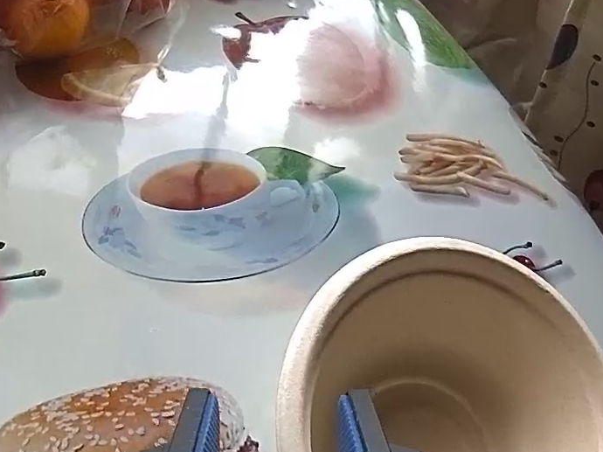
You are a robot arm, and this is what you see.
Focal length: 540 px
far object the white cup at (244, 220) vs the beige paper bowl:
the white cup
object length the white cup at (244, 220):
3.0 inches
